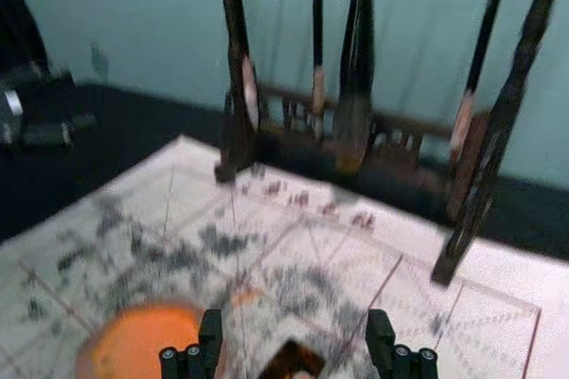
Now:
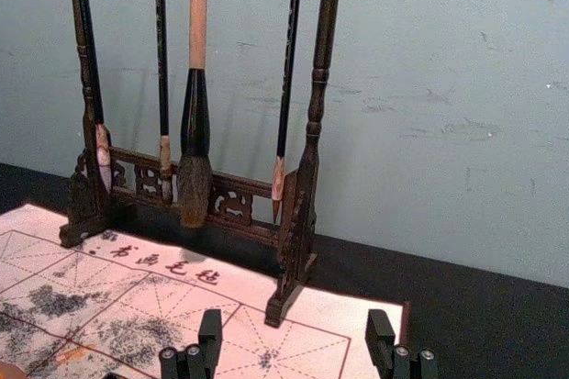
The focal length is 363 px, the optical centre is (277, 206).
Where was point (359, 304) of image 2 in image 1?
[549, 266]
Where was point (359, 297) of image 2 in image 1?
[549, 258]
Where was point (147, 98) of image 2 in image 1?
[286, 15]
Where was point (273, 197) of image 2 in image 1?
[454, 144]
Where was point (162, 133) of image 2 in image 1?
[316, 64]
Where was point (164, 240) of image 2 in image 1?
[312, 177]
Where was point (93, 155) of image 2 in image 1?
[240, 92]
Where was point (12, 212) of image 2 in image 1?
[169, 146]
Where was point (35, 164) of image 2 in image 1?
[180, 94]
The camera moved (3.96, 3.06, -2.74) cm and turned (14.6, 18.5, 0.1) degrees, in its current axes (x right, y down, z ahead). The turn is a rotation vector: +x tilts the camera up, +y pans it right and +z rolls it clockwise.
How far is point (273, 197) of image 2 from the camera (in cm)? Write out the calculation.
Same point in image 1: (454, 144)
Lens distortion: small
With the camera's turn undone = (454, 144) rotated by (-14.6, -18.5, -0.1) degrees = (323, 239)
Parallax in x = 323 - 273 = 50 px
Pixels from centre = 323 - 277 = 46 px
Depth = (focal length * move right - pixels from centre * move ahead) / parallax = (363 * 3.96 - 46 * (-2.74)) / 50 = (1437.48 - (-126.04)) / 50 = 1563.52 / 50 = 31.3 cm
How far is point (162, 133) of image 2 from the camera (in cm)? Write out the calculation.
Same point in image 1: (316, 64)
Lens distortion: small
With the camera's turn undone = (316, 64) rotated by (-14.6, -18.5, -0.1) degrees = (198, 162)
Parallax in x = 198 - 162 = 36 px
Pixels from centre = 198 - 277 = -79 px
Depth = (focal length * move right - pixels from centre * move ahead) / parallax = (363 * 3.96 - (-79) * (-2.74)) / 36 = (1437.48 - 216.46) / 36 = 1221.02 / 36 = 33.9 cm
